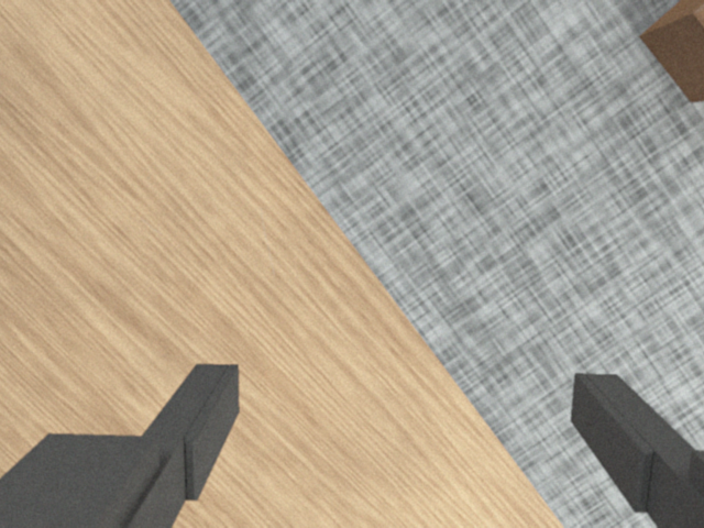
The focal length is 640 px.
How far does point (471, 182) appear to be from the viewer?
0.958 ft

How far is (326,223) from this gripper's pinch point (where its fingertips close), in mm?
157

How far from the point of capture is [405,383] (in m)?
0.312

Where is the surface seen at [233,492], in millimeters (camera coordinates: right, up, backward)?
(-60, -115, -326)

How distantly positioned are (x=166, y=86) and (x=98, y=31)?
3.8 cm

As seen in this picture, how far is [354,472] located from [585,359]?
0.126m

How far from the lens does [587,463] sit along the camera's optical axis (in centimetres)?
31.4

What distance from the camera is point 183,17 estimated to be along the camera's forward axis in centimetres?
28.5

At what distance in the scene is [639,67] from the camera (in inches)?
11.02

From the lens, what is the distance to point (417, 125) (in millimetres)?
289

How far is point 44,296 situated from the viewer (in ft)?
1.023

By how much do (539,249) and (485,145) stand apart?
0.054 metres

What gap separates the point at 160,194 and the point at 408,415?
0.522 ft

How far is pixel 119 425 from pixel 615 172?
0.267 m

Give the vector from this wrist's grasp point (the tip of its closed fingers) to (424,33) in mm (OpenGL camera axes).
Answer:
(19, 132, -129)

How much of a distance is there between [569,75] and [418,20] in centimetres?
7.1

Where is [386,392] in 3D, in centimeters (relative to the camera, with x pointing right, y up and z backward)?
(1.7, -6.3, -31.3)

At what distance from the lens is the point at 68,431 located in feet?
1.063

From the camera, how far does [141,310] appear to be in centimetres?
31.1

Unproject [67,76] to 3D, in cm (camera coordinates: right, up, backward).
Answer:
(-12.8, 8.5, -29.3)
